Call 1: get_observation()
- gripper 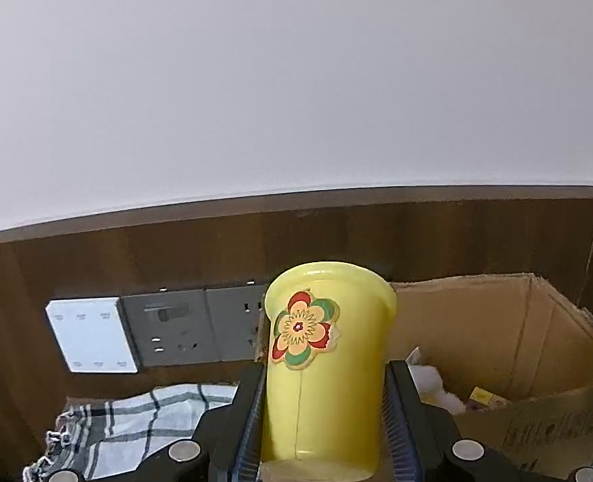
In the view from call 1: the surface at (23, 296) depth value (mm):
369
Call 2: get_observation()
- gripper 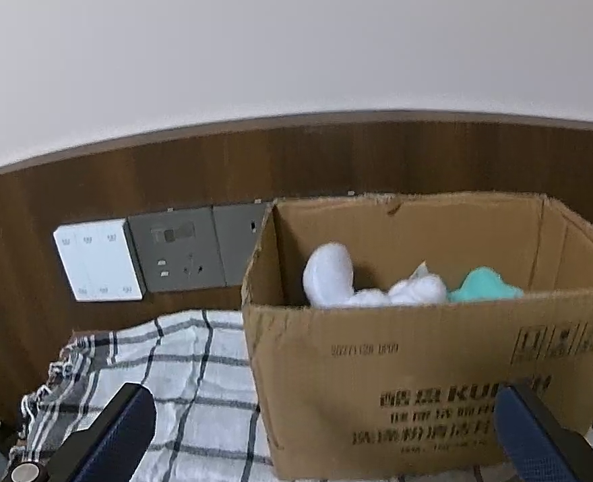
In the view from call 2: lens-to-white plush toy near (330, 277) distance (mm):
266
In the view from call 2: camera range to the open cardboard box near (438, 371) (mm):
196
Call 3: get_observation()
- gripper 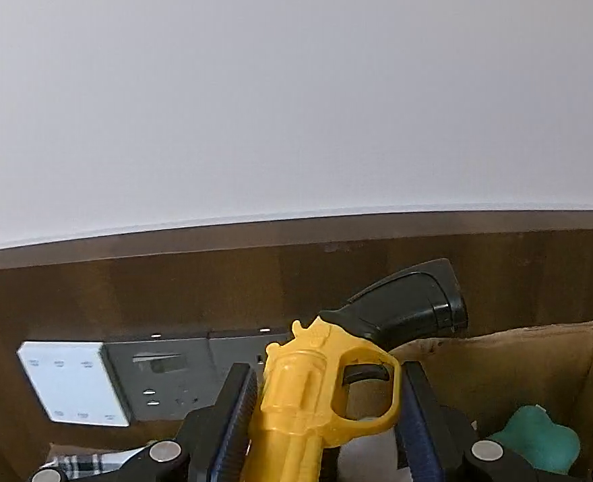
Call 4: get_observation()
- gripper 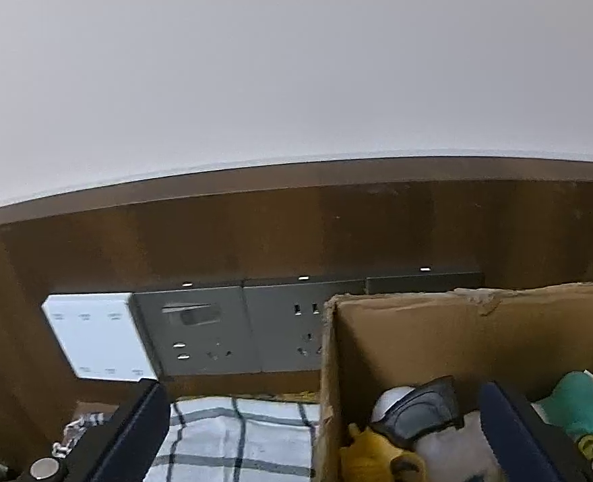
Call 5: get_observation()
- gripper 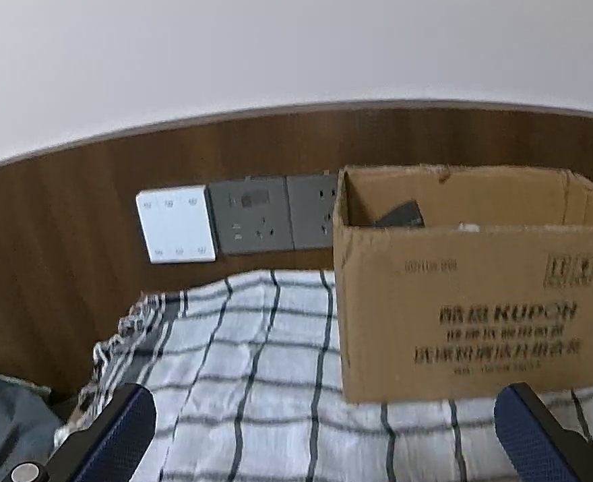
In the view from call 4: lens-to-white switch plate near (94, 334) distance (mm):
303
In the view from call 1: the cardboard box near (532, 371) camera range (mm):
314
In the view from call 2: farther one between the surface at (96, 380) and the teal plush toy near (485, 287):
surface at (96, 380)
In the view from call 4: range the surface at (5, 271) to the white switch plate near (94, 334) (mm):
103
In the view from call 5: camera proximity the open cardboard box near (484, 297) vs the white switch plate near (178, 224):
open cardboard box
